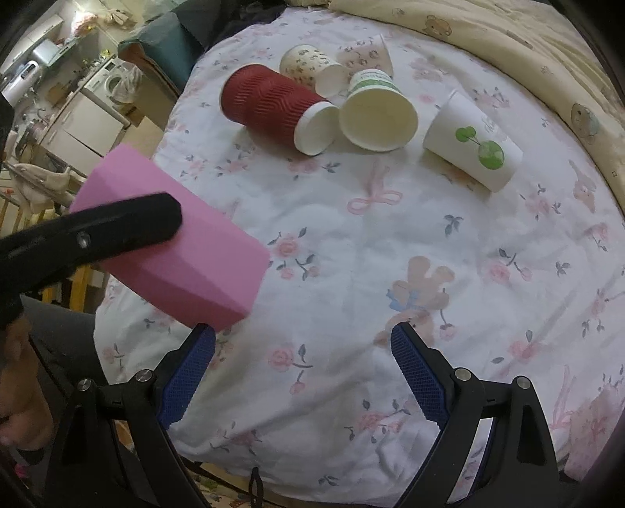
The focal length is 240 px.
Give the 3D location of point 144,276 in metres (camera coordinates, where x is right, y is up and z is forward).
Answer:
(-0.065, -0.007, 0.084)

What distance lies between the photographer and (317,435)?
14.2cm

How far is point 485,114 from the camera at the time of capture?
0.133 metres

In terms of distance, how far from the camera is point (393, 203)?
193mm

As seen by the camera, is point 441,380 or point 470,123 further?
point 470,123

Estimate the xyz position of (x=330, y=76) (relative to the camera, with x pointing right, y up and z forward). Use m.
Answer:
(0.033, 0.224, 0.230)

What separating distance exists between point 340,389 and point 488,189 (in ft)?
0.709

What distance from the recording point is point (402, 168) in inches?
7.87

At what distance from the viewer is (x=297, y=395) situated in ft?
0.527

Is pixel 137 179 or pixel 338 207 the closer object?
pixel 137 179

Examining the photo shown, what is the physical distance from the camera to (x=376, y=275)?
181mm

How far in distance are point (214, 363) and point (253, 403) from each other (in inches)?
2.00

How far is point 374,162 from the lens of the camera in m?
0.214

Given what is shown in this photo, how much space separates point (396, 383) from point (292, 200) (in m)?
0.183

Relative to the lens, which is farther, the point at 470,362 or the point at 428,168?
the point at 428,168

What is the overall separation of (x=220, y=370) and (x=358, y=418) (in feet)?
0.400

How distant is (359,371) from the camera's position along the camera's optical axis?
6.16 inches

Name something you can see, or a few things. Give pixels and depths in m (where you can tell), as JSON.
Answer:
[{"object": "green band", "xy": [376, 83]}, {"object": "red ribbed cup", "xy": [274, 106], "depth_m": 0.200}, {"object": "pink cup", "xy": [184, 250], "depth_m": 0.089}, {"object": "sheet", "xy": [352, 250], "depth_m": 0.195}]
